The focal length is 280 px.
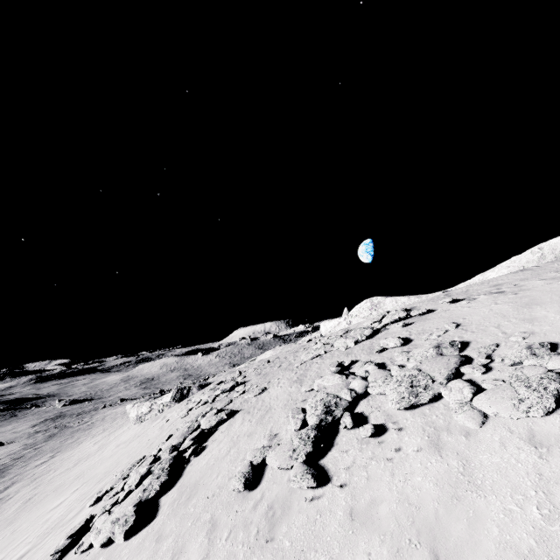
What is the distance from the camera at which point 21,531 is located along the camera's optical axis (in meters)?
16.2

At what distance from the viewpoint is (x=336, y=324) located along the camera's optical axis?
1137 inches

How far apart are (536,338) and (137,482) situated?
16.4m

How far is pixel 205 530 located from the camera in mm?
8016

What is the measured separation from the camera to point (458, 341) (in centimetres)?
1038

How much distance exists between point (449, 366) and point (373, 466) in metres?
4.10

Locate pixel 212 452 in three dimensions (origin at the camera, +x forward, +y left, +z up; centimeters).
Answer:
(1216, 294, -750)

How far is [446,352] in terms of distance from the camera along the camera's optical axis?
1016cm

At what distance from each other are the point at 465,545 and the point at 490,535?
48 centimetres

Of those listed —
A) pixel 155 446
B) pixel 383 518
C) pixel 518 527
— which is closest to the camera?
pixel 518 527

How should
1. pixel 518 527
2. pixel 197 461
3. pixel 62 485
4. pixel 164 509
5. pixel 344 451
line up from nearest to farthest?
pixel 518 527 → pixel 344 451 → pixel 164 509 → pixel 197 461 → pixel 62 485

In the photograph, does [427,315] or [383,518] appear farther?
[427,315]

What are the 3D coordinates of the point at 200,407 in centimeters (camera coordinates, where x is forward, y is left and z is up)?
(2117, 599, -963)

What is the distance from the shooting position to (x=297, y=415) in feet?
35.1

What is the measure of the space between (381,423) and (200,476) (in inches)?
283

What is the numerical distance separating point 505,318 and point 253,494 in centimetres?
1094

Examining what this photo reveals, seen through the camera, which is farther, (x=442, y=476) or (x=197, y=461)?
(x=197, y=461)

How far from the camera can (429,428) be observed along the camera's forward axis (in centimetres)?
772

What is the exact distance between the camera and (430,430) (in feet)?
25.1

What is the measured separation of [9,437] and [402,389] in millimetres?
81730

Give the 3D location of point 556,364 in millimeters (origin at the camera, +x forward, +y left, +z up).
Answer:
(7391, -7310, -2229)

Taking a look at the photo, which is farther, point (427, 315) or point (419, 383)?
point (427, 315)

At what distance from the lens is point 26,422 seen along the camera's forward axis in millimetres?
73938
